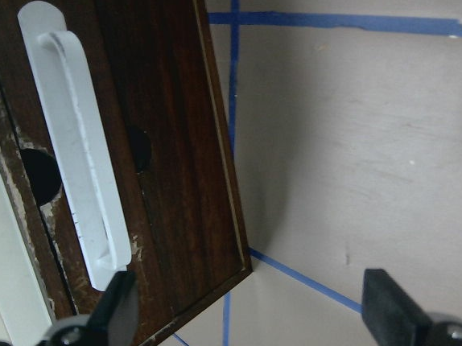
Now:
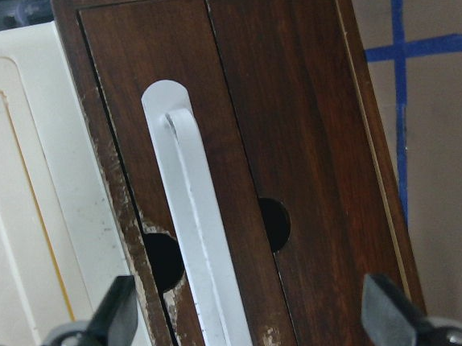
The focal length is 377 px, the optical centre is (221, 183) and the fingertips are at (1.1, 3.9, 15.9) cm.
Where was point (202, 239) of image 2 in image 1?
[88, 149]
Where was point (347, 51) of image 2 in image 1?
[195, 11]
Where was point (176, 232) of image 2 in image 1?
[54, 149]
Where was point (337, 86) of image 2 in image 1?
[188, 38]
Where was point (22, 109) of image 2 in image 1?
out of view
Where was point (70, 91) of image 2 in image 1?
out of view
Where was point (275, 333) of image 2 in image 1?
[139, 239]
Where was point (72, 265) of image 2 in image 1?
out of view
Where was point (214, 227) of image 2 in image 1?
[99, 140]
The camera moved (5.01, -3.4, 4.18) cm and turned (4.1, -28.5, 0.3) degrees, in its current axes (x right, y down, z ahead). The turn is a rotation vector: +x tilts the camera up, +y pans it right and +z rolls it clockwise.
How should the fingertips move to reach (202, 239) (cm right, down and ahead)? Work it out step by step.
Match in image 1: (88, 149)
Lens distortion: small
With the camera's turn undone = (88, 149) rotated by (-4.1, 28.5, -0.3) degrees = (281, 178)
Disparity in x = 281 - 202 = 79 px
Pixels from centre = 281 - 221 = 60 px
Depth = (focal length * move right - pixels from centre * move ahead) / disparity = (377 * 5.01 - 60 * 4.18) / 79 = (1888.77 - 250.8) / 79 = 1637.97 / 79 = 20.7 cm
Right of the camera = (x - centre x) * depth / focal length = (202 - 221) * 20.7 / 377 = -1.0 cm
Down from the camera = (y - centre y) * depth / focal length = (239 - 183) * 20.7 / 377 = 3.1 cm
From the fingertips = (right, down, depth) - fingertips = (-1.0, 3.1, 20.7) - (1.1, 3.9, 15.9) = (-2.1, -0.8, 4.8) cm
Between the fingers? no
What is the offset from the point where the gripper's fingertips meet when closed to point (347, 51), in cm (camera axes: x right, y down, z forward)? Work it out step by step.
Match in image 1: (195, 11)
Lens distortion: small
With the camera's turn undone = (195, 11) rotated by (-4.1, 28.5, -0.3) degrees = (390, 28)
Disparity in x = 390 - 347 = 43 px
Pixels from centre = 390 - 221 = 169 px
Depth = (focal length * move right - pixels from centre * move ahead) / disparity = (377 * 5.01 - 169 * 4.18) / 43 = (1888.77 - 706.42) / 43 = 1182.35 / 43 = 27.5 cm
Right of the camera = (x - centre x) * depth / focal length = (347 - 221) * 27.5 / 377 = 9.2 cm
Down from the camera = (y - centre y) * depth / focal length = (51 - 183) * 27.5 / 377 = -9.6 cm
From the fingertips = (right, down, depth) - fingertips = (9.2, -9.6, 27.5) - (1.1, 3.9, 15.9) = (8.1, -13.5, 11.6) cm
Between the fingers? no
